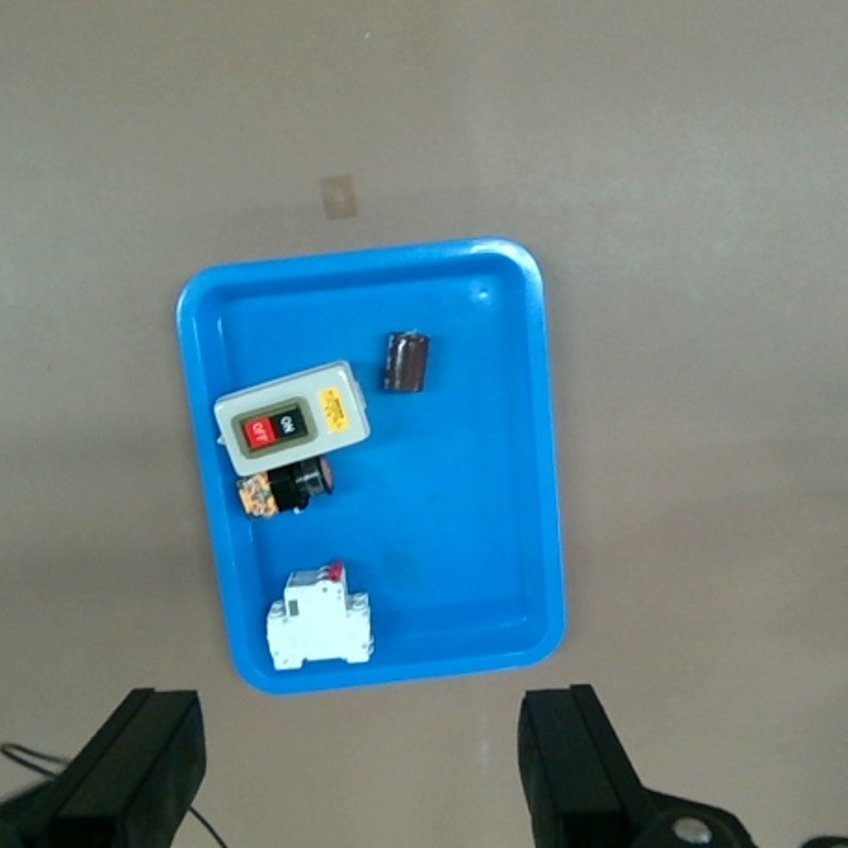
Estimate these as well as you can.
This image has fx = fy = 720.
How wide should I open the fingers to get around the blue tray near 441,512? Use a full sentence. The estimated width of the blue tray near 441,512 is 262 mm.
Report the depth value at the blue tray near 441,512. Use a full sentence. From where the picture was taken, the blue tray near 441,512 is about 577 mm away.
